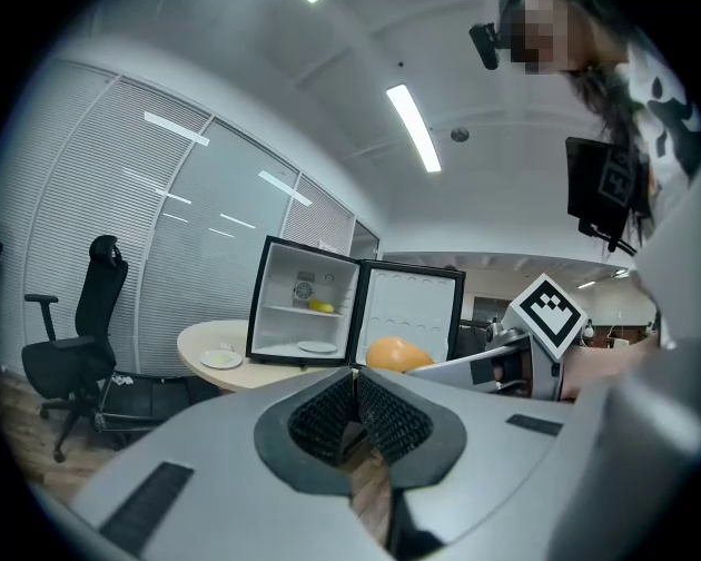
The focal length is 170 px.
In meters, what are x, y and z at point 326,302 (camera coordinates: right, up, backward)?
(-0.124, -0.112, -0.857)

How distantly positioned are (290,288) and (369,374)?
762 millimetres

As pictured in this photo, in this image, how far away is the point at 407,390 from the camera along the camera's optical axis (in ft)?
0.23

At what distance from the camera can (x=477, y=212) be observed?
2.29m

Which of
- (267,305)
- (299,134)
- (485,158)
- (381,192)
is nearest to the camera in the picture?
(267,305)

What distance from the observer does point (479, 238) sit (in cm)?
224.9

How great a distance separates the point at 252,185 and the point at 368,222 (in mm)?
1966

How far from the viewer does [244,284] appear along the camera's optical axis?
138.4cm

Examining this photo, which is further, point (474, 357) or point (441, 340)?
point (441, 340)

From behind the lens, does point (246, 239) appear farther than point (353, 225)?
No

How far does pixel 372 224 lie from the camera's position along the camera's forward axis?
115.61 inches

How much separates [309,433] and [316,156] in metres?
2.54

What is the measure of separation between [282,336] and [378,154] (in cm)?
301.7

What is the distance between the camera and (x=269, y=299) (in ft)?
2.46

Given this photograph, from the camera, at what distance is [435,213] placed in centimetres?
271.9

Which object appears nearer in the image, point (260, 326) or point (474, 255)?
point (260, 326)

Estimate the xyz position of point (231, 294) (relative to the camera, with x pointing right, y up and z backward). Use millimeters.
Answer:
(-1040, -119, -1303)

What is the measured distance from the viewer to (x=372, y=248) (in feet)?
10.49

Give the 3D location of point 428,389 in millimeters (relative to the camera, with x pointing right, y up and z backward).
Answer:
(40, -55, -72)

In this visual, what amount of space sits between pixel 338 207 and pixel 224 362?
226.5cm

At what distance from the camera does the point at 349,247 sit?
2.53 metres

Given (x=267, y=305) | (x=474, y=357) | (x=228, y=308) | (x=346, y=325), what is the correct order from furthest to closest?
1. (x=228, y=308)
2. (x=346, y=325)
3. (x=267, y=305)
4. (x=474, y=357)

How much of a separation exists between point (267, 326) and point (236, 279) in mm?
889
